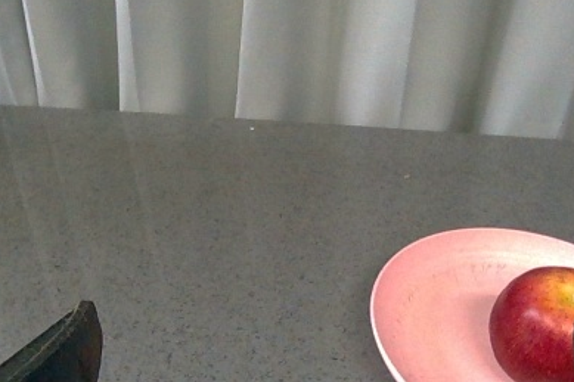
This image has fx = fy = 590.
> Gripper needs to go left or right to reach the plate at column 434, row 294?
Right.
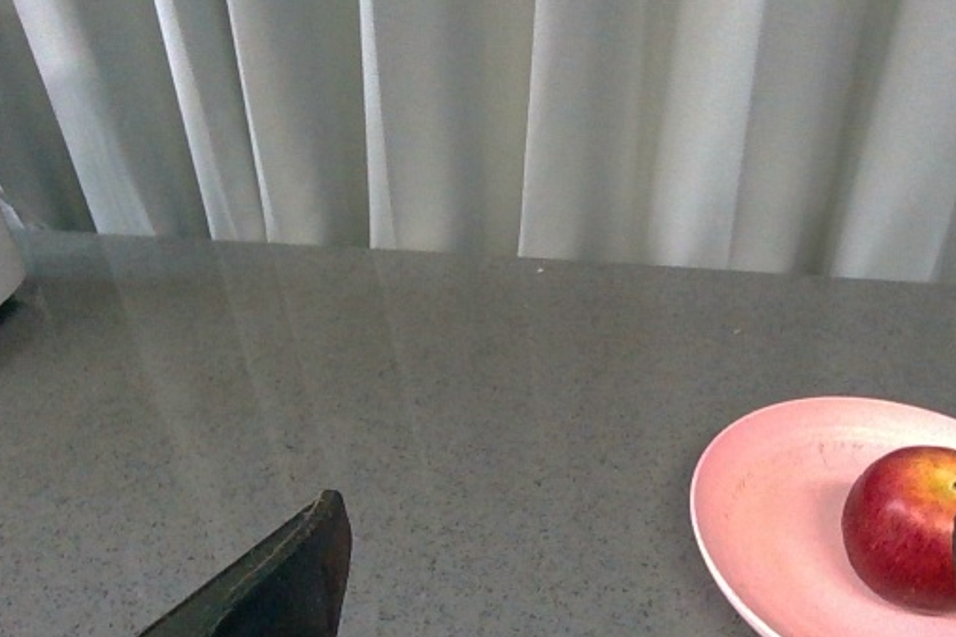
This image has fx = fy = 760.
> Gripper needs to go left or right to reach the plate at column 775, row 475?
Right.
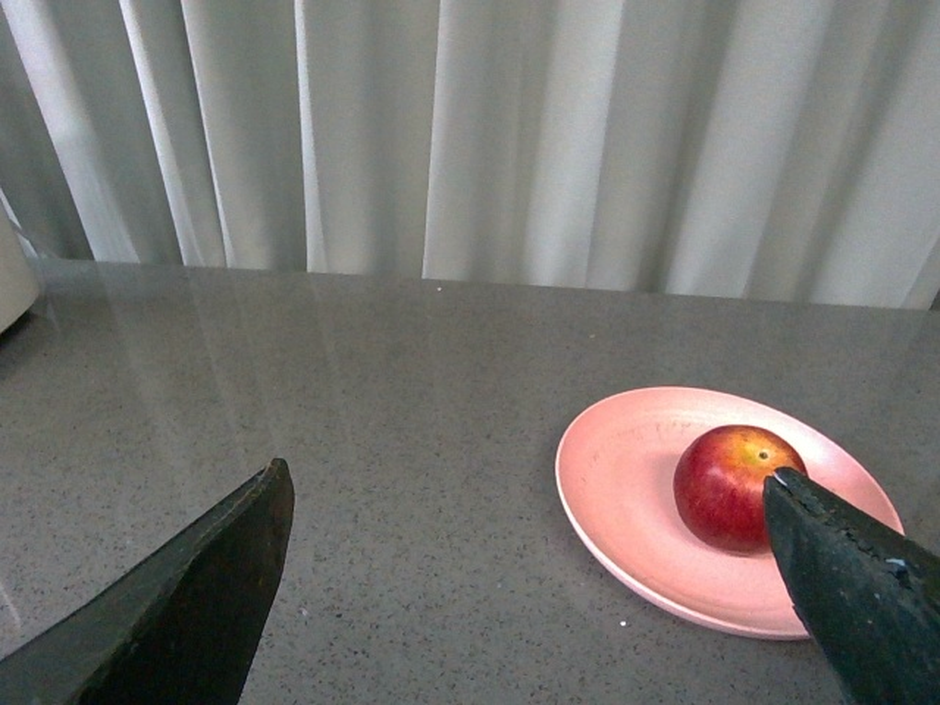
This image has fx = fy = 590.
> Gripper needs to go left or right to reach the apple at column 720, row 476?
Right.
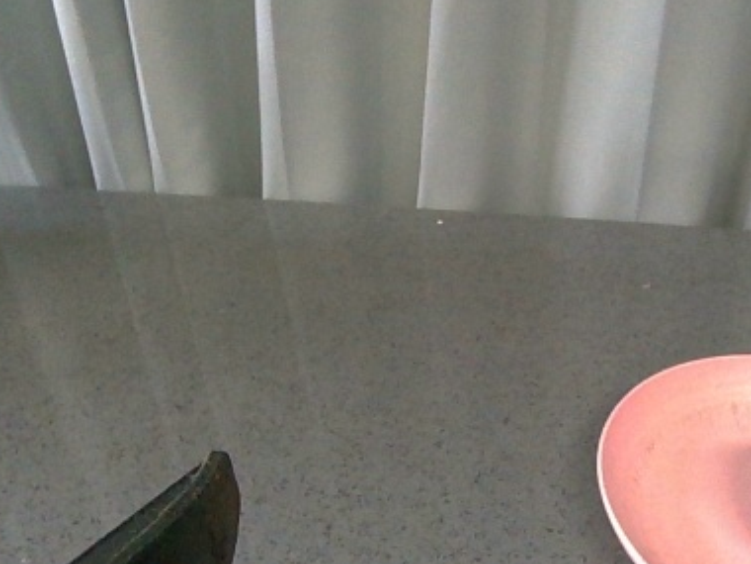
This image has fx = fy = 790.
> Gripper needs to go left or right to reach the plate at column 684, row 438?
Right.
